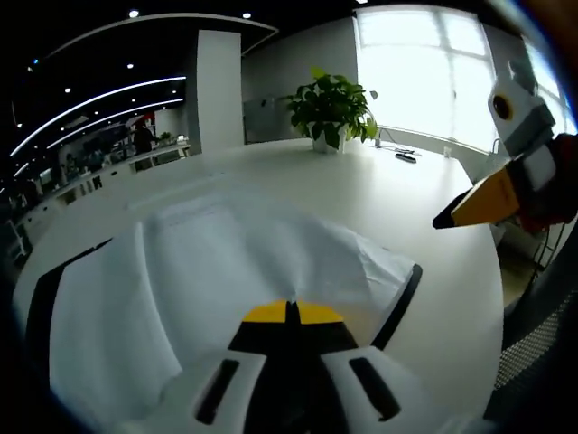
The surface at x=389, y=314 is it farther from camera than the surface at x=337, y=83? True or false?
false
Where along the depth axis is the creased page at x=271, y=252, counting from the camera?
6.7 inches
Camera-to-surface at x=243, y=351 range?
2.4 inches
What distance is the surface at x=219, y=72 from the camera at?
79.8 inches
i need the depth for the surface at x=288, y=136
115.2 inches
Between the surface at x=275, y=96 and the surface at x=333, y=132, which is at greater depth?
the surface at x=275, y=96
